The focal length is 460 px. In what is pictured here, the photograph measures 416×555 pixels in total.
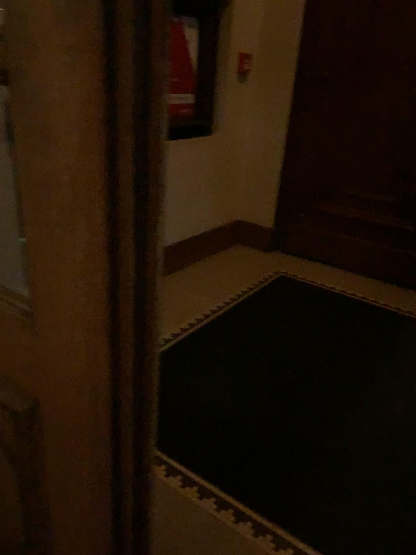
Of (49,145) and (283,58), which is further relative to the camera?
(283,58)

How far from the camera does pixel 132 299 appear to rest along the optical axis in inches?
22.7

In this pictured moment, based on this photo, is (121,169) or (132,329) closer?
(121,169)

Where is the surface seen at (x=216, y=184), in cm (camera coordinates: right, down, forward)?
(8, -71, 376)

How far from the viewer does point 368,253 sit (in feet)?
12.0

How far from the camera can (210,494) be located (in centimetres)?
167

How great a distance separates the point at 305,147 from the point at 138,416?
341cm

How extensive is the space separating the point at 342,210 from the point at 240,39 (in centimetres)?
154

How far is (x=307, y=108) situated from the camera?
3611mm

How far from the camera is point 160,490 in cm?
168

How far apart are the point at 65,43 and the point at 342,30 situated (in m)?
3.39

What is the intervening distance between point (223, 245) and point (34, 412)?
3292 mm

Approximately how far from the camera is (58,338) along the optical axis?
67cm

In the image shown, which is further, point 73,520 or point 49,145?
point 73,520

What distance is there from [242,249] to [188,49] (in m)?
1.66

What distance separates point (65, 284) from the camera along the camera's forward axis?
610 mm

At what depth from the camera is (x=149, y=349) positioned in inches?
24.1

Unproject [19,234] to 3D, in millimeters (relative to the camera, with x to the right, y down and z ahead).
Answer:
(-956, -190, 2332)

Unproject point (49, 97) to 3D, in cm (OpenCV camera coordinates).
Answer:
(-18, -20, 52)

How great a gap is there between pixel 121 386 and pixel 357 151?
3.31 metres

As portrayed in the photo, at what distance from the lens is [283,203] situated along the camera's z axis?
395cm

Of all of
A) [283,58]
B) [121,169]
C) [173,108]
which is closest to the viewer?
[121,169]

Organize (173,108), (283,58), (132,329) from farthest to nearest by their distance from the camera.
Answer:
1. (283,58)
2. (173,108)
3. (132,329)
